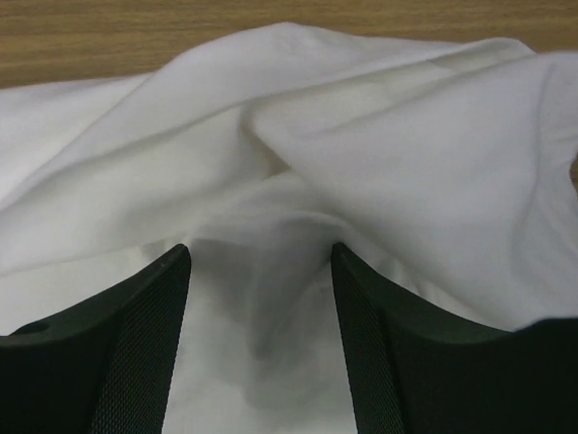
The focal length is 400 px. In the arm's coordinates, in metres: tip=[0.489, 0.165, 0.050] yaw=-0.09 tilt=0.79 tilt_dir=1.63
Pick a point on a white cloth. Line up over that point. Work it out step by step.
White cloth: at (282, 142)
Going straight down, the gripper lands at: (259, 251)
Error right in the picture ≈ 0.010 m
Error up in the picture ≈ 0.041 m
Picture right, in the arm's axes = (cos(yaw), sin(yaw)) = (cos(-0.09), sin(-0.09)) = (0.996, -0.090)
Picture up, in the arm's axes = (-sin(yaw), cos(yaw)) = (0.090, 0.996)
Move = error right * picture right + error up * picture up = 0.010 * (0.996, -0.090) + 0.041 * (0.090, 0.996) = (0.014, 0.040) m
Goal = tip + move = (0.489, 0.165) + (0.014, 0.040) = (0.503, 0.205) m
Distance to move = sqrt(0.014^2 + 0.040^2) = 0.042 m
Lined up before moving (within 0.02 m)? 0.042 >= 0.02, so no
